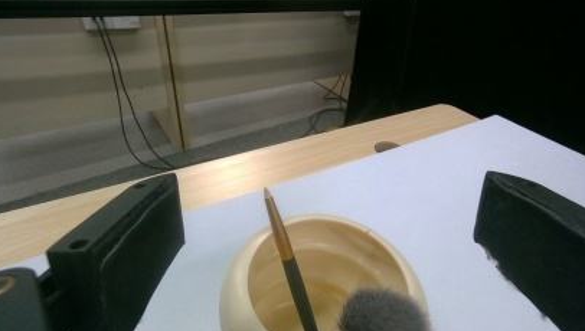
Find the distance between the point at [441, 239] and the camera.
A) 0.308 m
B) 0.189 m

A)

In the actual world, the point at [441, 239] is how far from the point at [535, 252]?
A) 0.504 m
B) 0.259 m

B)

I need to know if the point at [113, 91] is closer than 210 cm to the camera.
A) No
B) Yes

B)

